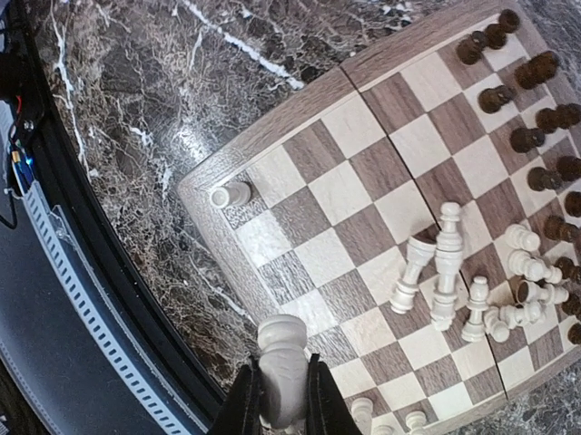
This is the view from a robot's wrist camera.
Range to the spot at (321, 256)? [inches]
7.8in
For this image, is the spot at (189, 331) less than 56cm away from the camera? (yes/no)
yes
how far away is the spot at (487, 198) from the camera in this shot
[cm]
16.5cm
